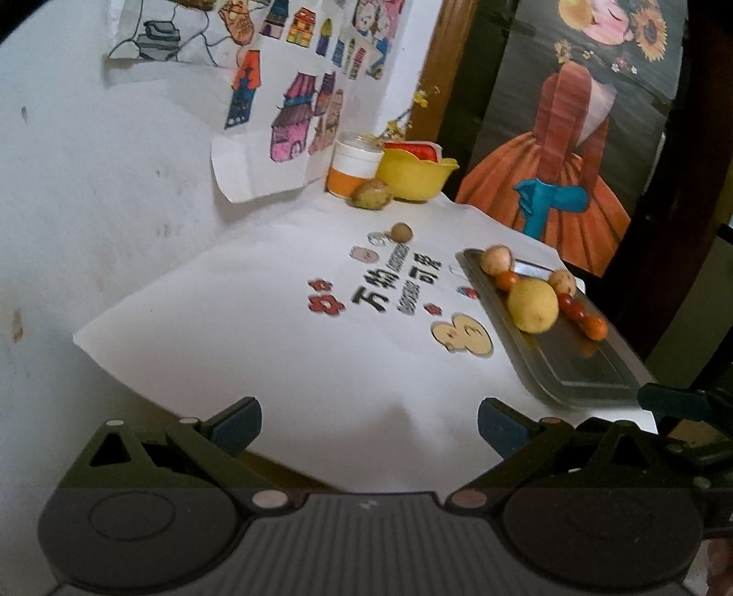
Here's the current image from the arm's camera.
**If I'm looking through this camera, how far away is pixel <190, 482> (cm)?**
Somewhere near 6.1 cm.

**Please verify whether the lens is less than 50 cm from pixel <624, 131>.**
no

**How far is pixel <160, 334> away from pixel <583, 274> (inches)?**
Roughly 47.4 in.

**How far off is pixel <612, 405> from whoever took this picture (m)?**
0.250 m from the camera.

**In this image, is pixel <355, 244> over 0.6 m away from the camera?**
no

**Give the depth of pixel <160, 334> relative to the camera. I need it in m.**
Approximately 0.195 m.

